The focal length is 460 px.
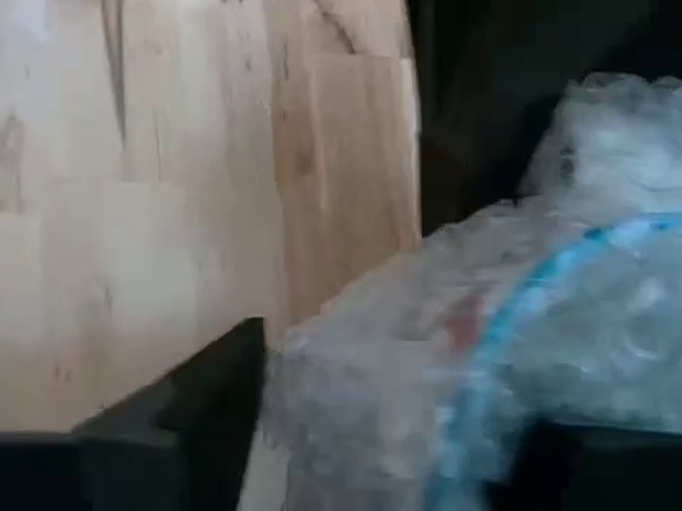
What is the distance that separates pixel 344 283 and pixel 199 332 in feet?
0.147

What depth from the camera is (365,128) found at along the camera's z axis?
15.2 centimetres

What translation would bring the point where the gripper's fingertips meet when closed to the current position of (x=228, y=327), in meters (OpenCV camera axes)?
(-0.035, 0.000, 0.020)

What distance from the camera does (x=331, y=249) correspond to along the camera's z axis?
0.462ft

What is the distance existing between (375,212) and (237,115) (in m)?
0.052

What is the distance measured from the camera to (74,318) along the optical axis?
121mm

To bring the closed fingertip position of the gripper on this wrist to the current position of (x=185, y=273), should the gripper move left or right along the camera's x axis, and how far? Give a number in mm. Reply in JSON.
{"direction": "left", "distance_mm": 48}

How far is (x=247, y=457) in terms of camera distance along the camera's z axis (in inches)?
3.48

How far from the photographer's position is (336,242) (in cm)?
14.2

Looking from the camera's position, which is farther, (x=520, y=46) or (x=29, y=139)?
(x=29, y=139)

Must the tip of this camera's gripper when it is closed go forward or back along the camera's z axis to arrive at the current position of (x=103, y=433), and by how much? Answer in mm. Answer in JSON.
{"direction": "back", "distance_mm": 57}

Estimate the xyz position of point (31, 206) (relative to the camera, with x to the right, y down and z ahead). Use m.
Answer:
(-0.086, -0.014, 0.122)

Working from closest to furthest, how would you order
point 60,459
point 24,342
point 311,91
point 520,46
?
point 60,459, point 520,46, point 24,342, point 311,91

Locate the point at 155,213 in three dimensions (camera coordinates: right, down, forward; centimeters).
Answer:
(-5.4, -1.2, 13.0)

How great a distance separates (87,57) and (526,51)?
122 millimetres

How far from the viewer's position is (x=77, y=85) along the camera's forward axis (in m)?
0.129

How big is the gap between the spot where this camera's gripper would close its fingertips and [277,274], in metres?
0.036

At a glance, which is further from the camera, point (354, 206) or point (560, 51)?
point (354, 206)

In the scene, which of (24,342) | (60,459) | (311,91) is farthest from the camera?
(311,91)

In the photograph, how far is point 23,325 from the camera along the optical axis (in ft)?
0.385

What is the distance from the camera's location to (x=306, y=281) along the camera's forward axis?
5.39 inches

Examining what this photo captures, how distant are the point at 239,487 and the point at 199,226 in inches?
2.92

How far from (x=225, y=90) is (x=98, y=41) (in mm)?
39

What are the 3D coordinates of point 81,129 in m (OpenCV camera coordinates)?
(-0.074, -0.036, 0.127)

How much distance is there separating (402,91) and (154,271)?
0.100 m

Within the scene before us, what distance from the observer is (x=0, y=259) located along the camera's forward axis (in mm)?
118

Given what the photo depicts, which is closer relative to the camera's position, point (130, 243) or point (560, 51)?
point (560, 51)
